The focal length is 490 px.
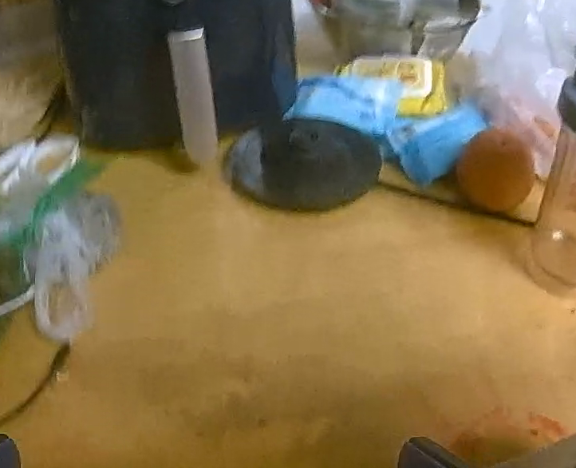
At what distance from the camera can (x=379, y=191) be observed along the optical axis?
0.406 meters

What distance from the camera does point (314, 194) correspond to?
1.267 feet

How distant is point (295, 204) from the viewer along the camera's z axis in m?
0.383

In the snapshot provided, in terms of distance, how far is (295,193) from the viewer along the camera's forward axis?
0.387 m
